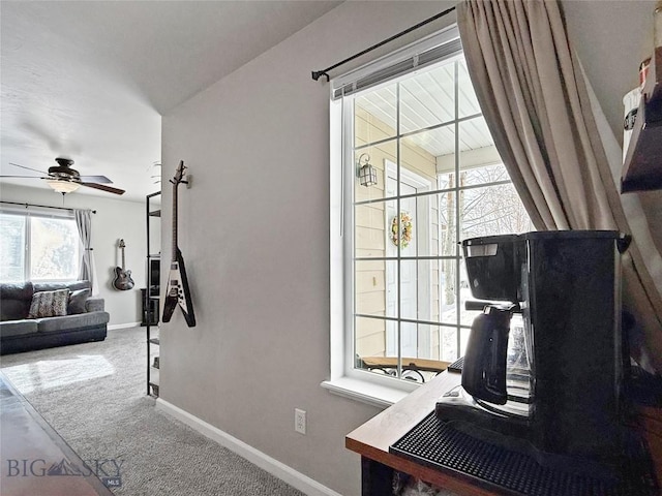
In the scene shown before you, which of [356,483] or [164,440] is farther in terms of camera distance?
[164,440]

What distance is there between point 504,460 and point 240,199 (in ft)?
6.52

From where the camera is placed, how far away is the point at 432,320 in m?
1.60

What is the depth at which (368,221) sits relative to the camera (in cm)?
186

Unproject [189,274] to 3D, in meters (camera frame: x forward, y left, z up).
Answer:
(2.70, 1.09, -0.20)

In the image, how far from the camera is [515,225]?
4.59 feet

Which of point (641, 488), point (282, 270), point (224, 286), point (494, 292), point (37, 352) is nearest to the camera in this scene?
point (641, 488)

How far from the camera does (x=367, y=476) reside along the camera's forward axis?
0.73 metres

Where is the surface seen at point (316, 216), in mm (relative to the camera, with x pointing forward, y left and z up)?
(1843, 79, 166)

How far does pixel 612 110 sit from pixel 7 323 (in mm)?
6458

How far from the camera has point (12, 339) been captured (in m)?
4.69

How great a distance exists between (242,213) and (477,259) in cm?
171

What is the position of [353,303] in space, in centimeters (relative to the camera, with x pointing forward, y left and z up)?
(183, -12, -29)

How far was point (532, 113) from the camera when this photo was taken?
1131 mm

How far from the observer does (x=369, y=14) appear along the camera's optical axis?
165cm

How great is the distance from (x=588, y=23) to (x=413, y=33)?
2.09 feet

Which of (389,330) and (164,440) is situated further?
(164,440)

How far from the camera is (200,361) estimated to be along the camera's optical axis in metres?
2.58

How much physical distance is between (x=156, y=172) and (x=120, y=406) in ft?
10.5

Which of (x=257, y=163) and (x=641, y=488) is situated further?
(x=257, y=163)

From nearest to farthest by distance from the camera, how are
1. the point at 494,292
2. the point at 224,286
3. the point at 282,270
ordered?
1. the point at 494,292
2. the point at 282,270
3. the point at 224,286

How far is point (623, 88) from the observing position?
1.04 m

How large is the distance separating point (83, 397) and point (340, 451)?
9.05ft
